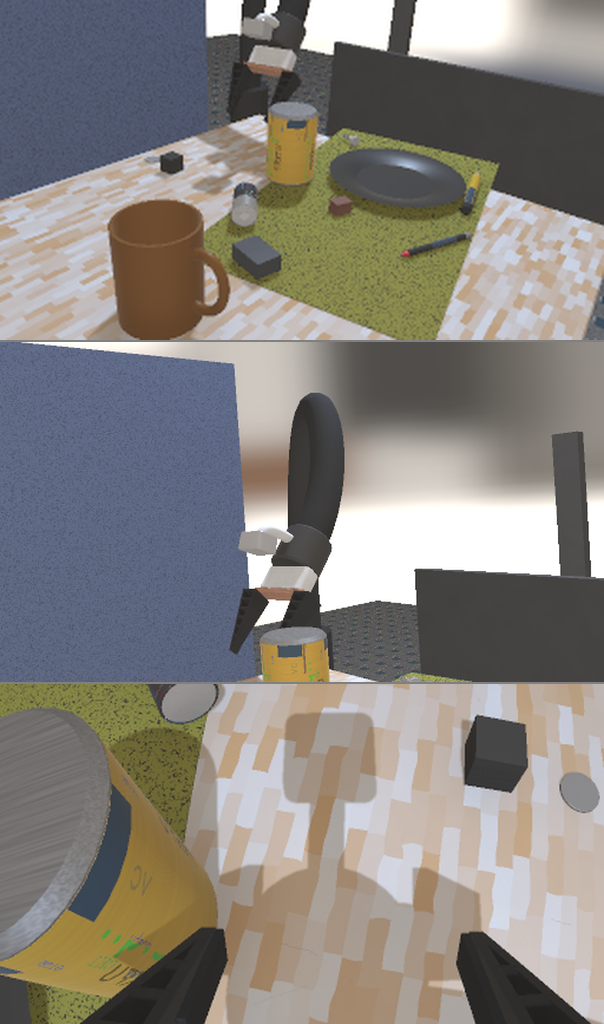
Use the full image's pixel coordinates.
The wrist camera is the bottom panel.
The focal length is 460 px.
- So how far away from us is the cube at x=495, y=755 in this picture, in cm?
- Estimated at 19.1 cm.
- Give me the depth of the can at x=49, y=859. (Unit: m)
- Somewhere near 0.094 m.
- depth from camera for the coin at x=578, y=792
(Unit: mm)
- 205 mm or so.
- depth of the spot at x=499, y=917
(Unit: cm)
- Close to 18.9 cm.
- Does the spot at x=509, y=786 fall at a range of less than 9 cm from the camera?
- No.
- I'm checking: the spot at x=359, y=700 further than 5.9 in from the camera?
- Yes.
